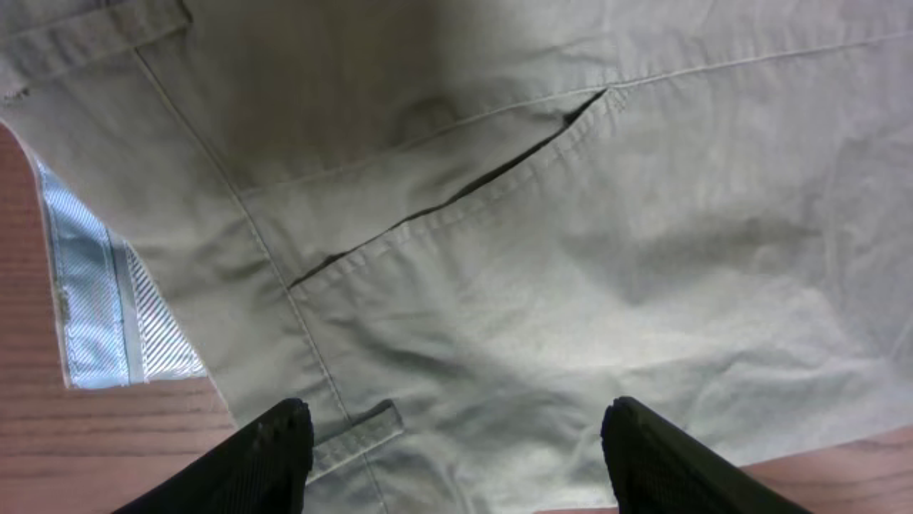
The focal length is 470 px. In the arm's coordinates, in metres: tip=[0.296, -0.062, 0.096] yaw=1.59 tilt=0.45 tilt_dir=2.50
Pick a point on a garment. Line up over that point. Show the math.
Garment: pixel (664, 263)
Spot straight below the gripper: (387, 313)
Offset right in the image ≈ 0.132 m
Offset up in the image ≈ 0.017 m
Image right, in the arm's axes = (cos(yaw), sin(yaw)) = (cos(1.59), sin(1.59)) = (-0.019, 1.000)
Image up, in the arm's axes = (-sin(yaw), cos(yaw)) = (-1.000, -0.019)
Move = offset right × image right + offset up × image up = 0.132 × (-0.019, 1.000) + 0.017 × (-1.000, -0.019) = (-0.020, 0.132) m
New position = tip + move = (0.296, -0.062) + (-0.020, 0.132) = (0.276, 0.070) m
Length of the move = √((-0.020)² + 0.132²) = 0.134 m
Lined up to begin with (within 0.02 m)? 0.134 ≥ 0.02, so no
